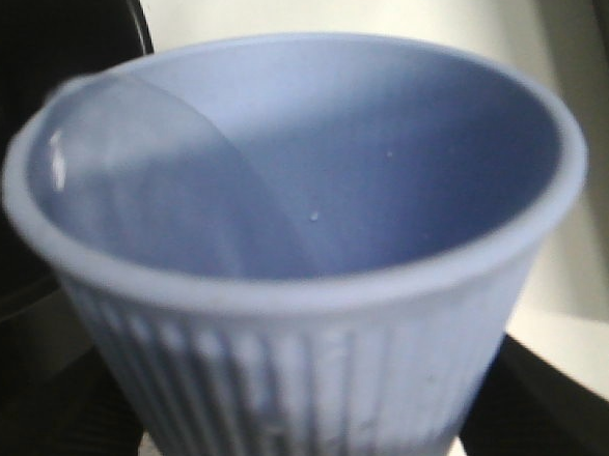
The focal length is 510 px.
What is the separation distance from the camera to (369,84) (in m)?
0.122

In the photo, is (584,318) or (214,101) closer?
(214,101)

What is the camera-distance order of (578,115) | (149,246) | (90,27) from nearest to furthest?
(149,246) → (90,27) → (578,115)

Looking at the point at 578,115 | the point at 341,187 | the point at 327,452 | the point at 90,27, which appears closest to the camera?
the point at 327,452

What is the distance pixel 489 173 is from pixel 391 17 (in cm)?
27.3

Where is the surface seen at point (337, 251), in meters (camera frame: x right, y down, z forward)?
(0.009, 0.006, 0.140)

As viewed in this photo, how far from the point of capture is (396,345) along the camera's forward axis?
0.060 m

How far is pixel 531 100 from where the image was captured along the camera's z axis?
0.082 metres

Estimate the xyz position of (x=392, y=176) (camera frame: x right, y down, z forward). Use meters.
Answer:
(0.022, -0.013, 0.124)

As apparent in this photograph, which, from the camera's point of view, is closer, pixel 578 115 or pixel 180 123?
pixel 180 123

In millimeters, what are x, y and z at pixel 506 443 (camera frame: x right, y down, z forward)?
(34, 36, 88)

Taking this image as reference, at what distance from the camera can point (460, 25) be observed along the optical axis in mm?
320

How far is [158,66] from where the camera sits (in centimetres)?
11.6

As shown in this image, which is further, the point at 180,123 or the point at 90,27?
the point at 90,27

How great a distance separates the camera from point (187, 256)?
0.389 feet

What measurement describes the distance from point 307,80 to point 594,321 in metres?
0.311

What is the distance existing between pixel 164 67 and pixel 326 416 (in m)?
0.087

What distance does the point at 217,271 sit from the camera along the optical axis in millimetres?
127

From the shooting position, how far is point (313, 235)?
14.0 cm

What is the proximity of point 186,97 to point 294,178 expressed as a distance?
35 millimetres

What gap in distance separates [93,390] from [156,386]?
21 millimetres

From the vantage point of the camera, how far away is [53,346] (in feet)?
0.929

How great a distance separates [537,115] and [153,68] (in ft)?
0.266
